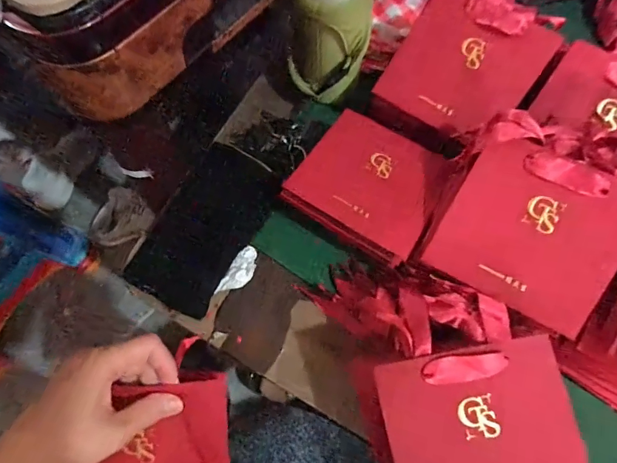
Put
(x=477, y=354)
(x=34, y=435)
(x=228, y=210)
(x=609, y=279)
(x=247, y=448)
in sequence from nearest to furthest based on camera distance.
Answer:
1. (x=34, y=435)
2. (x=477, y=354)
3. (x=609, y=279)
4. (x=247, y=448)
5. (x=228, y=210)

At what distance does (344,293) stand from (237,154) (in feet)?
0.686

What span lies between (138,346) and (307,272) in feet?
0.671

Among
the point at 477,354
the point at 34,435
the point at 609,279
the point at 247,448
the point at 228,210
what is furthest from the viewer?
the point at 228,210

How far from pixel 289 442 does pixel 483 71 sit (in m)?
0.439

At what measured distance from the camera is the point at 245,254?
1.469ft

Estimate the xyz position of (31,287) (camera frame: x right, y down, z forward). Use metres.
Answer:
(-0.566, 0.115, 0.782)

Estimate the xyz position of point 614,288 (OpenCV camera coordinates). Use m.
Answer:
(0.260, 0.048, 0.374)

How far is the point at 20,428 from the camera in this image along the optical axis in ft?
0.875

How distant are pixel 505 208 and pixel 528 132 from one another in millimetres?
73

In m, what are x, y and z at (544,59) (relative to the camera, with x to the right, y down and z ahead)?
(0.239, -0.177, 0.432)

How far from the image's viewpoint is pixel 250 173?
484 mm

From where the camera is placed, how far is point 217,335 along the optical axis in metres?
0.432

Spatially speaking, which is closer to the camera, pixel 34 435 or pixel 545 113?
pixel 34 435

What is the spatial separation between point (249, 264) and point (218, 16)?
25.0 cm

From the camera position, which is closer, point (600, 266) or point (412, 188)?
point (600, 266)

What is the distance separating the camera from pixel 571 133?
43.6 cm

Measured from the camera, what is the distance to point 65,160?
3.098 ft

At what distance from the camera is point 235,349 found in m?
0.431

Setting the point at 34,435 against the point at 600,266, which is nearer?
the point at 34,435

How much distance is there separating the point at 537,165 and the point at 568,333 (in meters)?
0.148

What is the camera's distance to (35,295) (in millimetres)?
796

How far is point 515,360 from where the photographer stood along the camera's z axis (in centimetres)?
33.4
